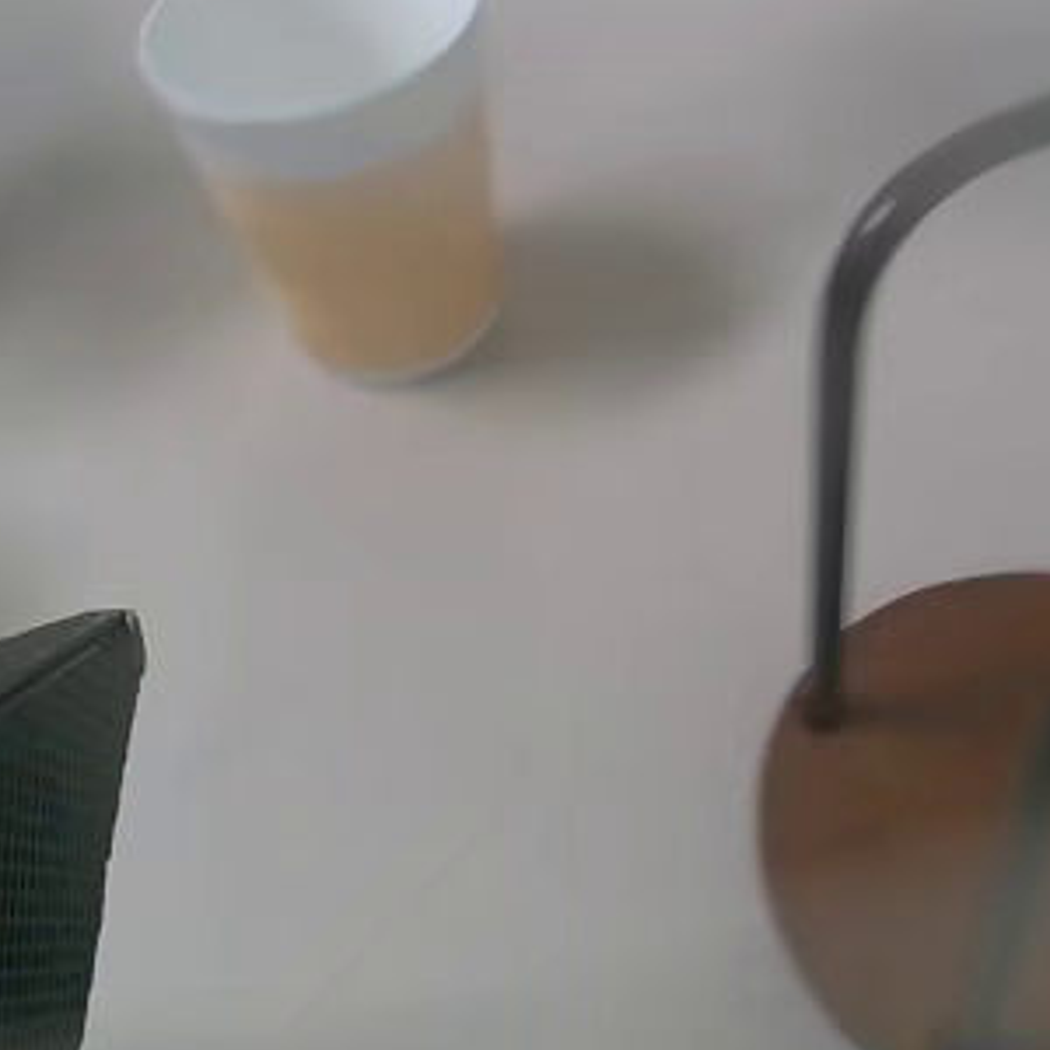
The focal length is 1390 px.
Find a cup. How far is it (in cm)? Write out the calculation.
Position in the image: (313, 54)
Edges: (193, 160), (483, 141)
Size in pixels = √((483 - 193)² + (160 - 141)²) = 291 px
Physical size ≈ 6.1 cm
Distance from the camera = focal length × physical size / size in pixels = 1390 × 6.1 / 291 = 29.1 cm
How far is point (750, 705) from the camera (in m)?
0.265
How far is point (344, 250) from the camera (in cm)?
30.0
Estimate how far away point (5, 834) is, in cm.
7.6
